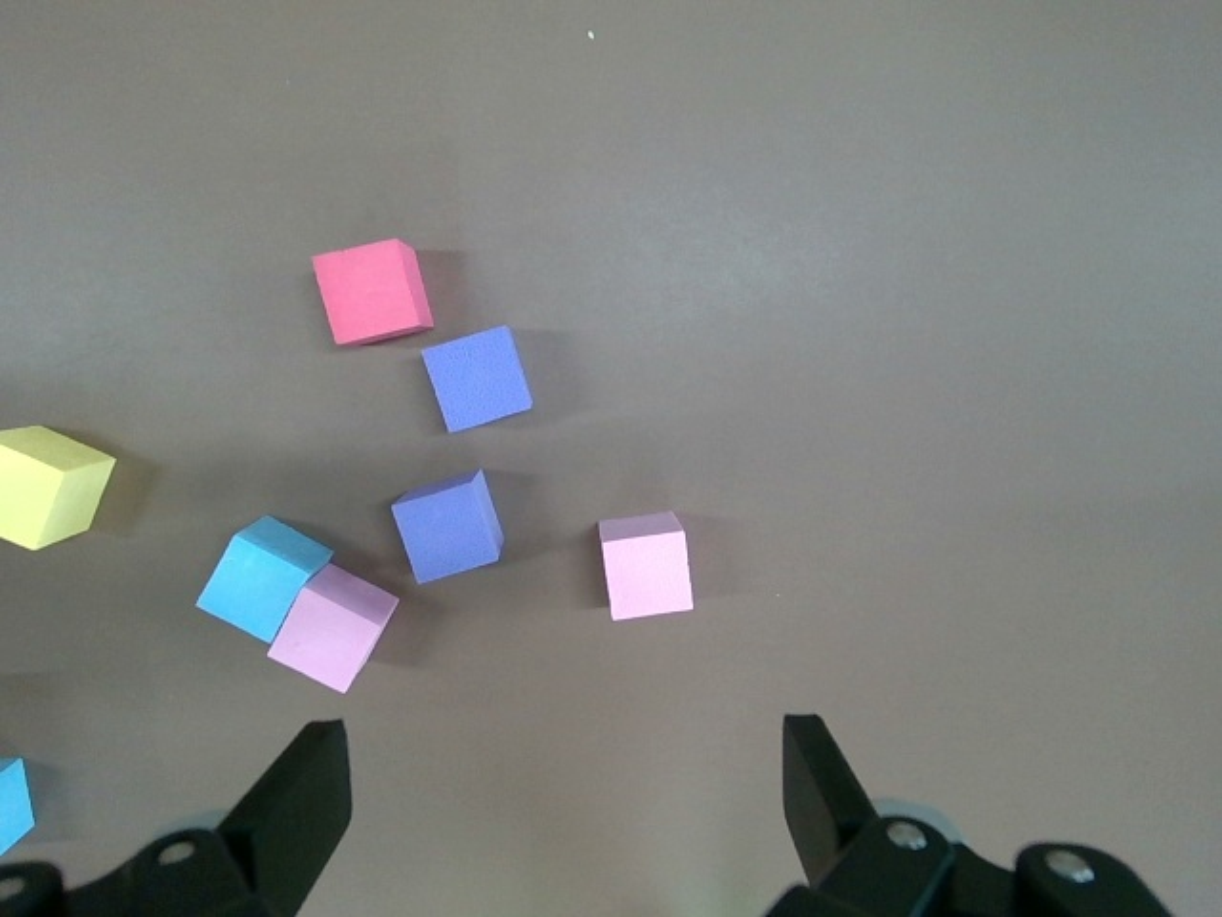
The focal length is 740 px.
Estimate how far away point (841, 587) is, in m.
0.609
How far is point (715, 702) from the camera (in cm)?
61.9
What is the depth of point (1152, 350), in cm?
59.0
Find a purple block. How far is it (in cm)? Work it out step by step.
Pixel: (642, 545)
Edge pixels: (640, 517), (653, 613)
Span in the image = sqrt((653 - 640)**2 + (613 - 517)**2) = 97 px
Actual span ~ 7.3 cm
Depth = focal length * actual span / span in the image = 740 * 7.3 / 97 = 55.7 cm
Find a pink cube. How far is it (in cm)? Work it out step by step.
Pixel: (371, 285)
Edge pixels: (325, 304), (421, 280)
Span in the image = sqrt((421 - 325)**2 + (304 - 280)**2) = 99 px
Actual span ~ 6.6 cm
Depth = focal length * actual span / span in the image = 740 * 6.6 / 99 = 49.3 cm
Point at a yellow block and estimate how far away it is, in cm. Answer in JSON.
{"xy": [52, 478], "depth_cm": 50.5}
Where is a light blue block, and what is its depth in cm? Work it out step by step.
Pixel: (260, 574)
Edge pixels: (238, 624), (291, 530)
Span in the image = sqrt((291 - 238)**2 + (624 - 530)**2) = 108 px
Actual span ~ 7.7 cm
Depth = focal length * actual span / span in the image = 740 * 7.7 / 108 = 52.8 cm
